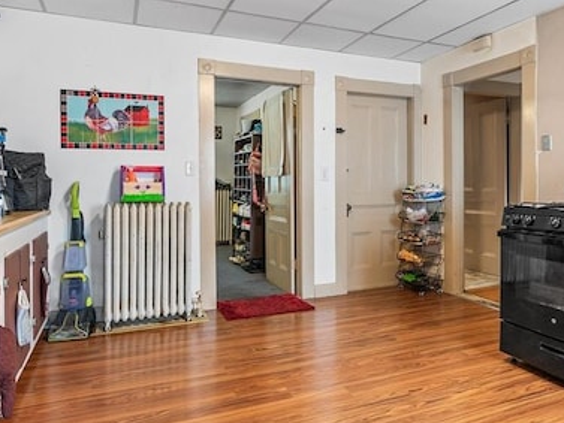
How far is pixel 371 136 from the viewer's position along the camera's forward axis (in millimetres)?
4985

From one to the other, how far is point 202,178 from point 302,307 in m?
1.47

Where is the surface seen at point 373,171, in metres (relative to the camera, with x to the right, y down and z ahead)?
(1.01, -0.44, 5.00)

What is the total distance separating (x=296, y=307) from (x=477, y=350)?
66.5 inches

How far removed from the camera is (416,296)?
183 inches

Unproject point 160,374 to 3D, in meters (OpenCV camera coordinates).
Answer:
(-0.70, 0.96, 2.88)

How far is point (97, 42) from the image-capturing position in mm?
3943

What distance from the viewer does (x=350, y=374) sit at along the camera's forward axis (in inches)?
109

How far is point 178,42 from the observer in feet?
13.6

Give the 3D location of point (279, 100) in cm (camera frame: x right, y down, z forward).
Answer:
(-2, -122, 512)

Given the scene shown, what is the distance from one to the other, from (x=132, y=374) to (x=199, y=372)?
39cm

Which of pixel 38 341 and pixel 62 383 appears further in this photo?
pixel 38 341

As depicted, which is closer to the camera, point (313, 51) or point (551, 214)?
point (551, 214)

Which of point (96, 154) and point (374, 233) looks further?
point (374, 233)

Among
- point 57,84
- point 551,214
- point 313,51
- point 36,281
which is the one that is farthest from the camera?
point 313,51

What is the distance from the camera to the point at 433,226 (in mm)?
4738

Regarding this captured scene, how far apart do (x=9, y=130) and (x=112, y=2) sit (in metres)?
1.27

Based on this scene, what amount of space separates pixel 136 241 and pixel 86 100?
1.23 meters

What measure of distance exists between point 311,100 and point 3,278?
3.11 m

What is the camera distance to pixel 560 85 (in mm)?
3309

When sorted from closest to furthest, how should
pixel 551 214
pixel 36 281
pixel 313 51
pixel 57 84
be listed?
1. pixel 551 214
2. pixel 36 281
3. pixel 57 84
4. pixel 313 51

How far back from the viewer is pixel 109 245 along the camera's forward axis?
3753 millimetres

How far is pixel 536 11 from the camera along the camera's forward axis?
3.40 meters
